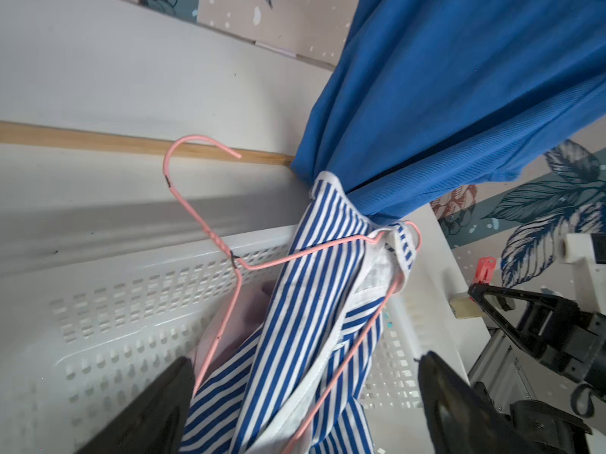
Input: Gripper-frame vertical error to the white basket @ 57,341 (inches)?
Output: 2.6 in down
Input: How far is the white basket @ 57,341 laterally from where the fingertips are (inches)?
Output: 6.9 in left
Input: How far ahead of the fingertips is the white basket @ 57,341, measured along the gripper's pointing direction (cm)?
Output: 6.5 cm
